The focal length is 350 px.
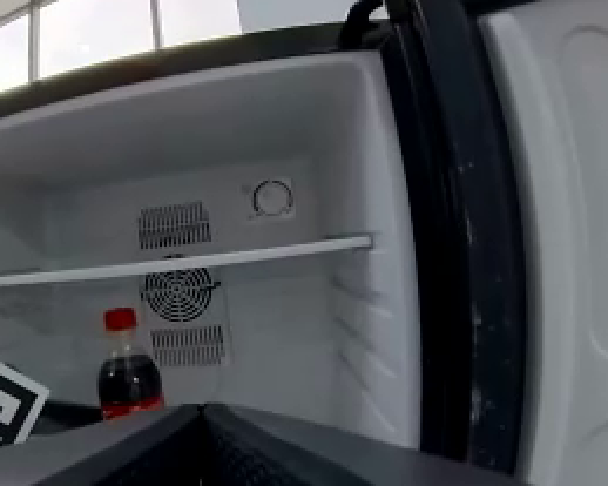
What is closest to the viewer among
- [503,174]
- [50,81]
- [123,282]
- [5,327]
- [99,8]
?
[503,174]

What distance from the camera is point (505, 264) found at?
0.156 m

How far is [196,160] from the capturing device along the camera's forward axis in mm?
363

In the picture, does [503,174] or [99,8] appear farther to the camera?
[99,8]

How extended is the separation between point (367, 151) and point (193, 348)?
0.301m

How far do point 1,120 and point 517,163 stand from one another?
31.0 cm

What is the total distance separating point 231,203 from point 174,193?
0.069m

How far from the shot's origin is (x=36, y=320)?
334 mm

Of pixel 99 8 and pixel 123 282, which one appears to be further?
pixel 99 8

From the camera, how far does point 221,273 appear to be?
1.314 feet

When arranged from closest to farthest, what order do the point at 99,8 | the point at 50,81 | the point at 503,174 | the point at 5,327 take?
1. the point at 503,174
2. the point at 50,81
3. the point at 5,327
4. the point at 99,8

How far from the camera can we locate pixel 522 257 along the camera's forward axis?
15.5cm

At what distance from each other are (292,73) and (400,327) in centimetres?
17.1

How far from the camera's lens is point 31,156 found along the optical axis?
0.799 feet

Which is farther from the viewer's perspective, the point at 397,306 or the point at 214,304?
the point at 214,304

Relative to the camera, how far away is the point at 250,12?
291.1 centimetres

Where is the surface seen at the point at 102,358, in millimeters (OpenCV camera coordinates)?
(-248, 150, 387)

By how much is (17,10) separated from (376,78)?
207.21 inches

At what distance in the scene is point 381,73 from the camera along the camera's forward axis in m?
0.213

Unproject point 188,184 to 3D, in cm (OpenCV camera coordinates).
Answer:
(-13.4, -7.0, 40.0)

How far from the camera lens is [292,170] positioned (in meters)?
0.412

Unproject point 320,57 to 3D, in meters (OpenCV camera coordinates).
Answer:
(0.014, -0.114, 0.210)

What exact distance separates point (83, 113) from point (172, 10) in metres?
3.953
